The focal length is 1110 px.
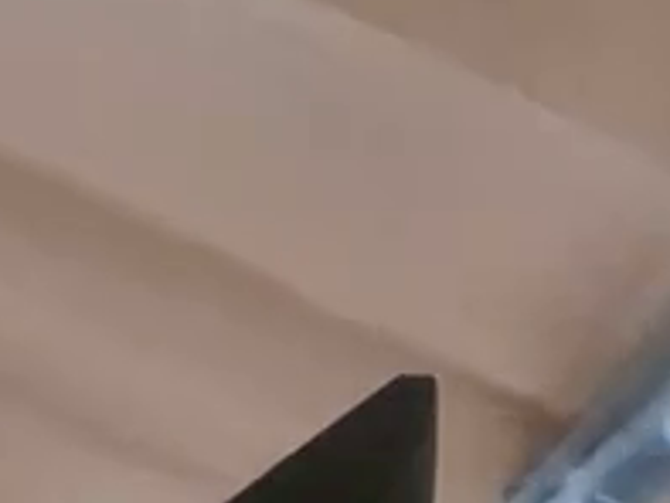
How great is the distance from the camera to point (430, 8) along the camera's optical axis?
0.143 metres

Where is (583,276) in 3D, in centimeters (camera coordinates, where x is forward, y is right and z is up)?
(15.9, 3.6, -0.4)

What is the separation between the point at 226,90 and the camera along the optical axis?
0.157m

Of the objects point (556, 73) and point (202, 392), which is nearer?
point (556, 73)

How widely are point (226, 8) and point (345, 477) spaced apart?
85mm

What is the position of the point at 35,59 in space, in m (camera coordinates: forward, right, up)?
(0.161, -0.041, 0.027)

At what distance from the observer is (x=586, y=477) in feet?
0.572

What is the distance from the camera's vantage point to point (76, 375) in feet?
0.627

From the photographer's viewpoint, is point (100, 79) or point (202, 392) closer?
point (100, 79)

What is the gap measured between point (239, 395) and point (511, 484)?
0.154 ft

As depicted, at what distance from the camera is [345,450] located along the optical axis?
8.7 centimetres

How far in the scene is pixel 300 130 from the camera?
6.19 inches

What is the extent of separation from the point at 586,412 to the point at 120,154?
0.080 metres

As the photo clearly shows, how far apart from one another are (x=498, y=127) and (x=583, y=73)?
0.014 meters

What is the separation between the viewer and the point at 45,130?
0.167 meters

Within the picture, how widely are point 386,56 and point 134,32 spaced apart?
0.035 meters

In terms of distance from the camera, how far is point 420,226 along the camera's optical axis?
161 mm

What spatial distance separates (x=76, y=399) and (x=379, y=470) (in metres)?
0.120

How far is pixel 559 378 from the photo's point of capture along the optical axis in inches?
6.65

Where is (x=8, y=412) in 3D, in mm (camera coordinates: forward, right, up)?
(199, -55, -27)
